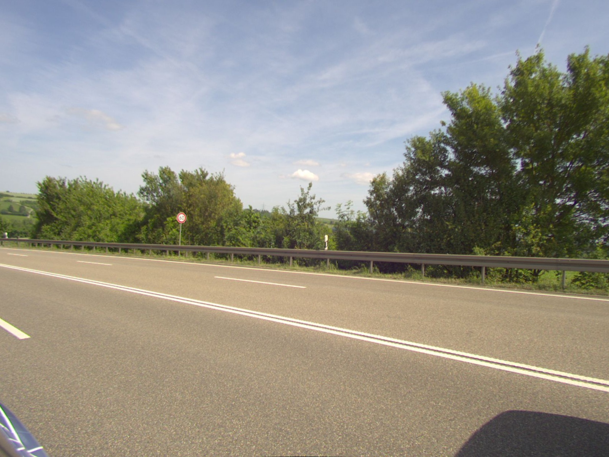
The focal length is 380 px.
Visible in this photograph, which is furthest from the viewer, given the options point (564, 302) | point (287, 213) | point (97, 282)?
point (287, 213)

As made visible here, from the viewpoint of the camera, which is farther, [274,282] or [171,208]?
[171,208]

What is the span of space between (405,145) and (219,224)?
13293mm

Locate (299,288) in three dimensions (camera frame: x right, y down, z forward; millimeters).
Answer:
(-131, 1590, 10415)

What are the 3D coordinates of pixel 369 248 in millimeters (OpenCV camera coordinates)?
(2893, 865, 16869)

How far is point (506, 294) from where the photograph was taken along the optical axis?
9.38 m

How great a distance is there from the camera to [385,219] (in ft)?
54.2

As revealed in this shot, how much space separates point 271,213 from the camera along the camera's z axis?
24983 millimetres

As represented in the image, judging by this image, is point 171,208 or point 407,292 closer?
point 407,292

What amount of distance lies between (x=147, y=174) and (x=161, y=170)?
1.06 meters

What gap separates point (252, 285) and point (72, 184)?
39.4m

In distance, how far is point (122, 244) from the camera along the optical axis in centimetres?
3002

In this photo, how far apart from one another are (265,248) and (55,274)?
30.8 ft

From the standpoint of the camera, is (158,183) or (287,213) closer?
(287,213)

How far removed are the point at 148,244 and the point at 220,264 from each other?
12.0 m

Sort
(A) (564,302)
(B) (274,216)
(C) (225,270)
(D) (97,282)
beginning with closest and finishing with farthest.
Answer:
(A) (564,302) → (D) (97,282) → (C) (225,270) → (B) (274,216)

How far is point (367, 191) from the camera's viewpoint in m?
17.4

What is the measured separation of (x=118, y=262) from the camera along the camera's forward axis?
21128 millimetres

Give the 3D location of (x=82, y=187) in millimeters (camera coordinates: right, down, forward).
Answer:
(-23393, -4224, 40057)

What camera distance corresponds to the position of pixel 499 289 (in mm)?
10287

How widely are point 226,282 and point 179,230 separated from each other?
52.5 feet

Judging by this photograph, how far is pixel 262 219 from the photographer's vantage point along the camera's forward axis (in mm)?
23897

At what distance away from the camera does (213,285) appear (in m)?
11.2
